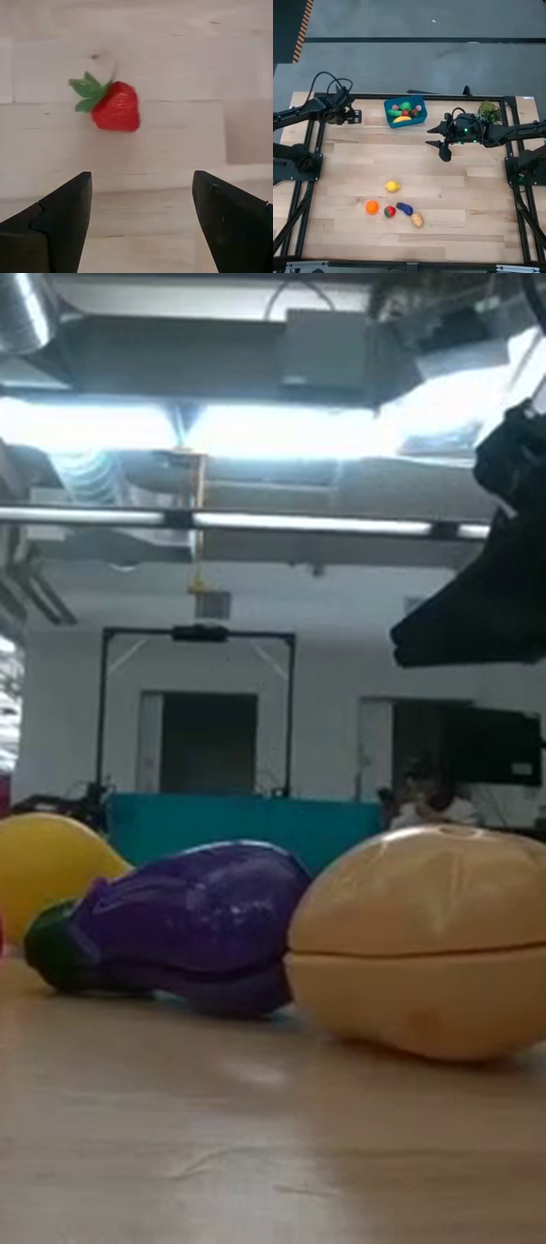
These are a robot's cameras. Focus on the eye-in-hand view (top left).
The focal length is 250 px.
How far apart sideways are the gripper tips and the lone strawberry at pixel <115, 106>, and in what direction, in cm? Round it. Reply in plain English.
With respect to the gripper tips, the lateral displacement of the lone strawberry at pixel <115, 106> is 1 centimeter to the left.
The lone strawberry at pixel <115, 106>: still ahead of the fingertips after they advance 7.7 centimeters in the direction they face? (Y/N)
N
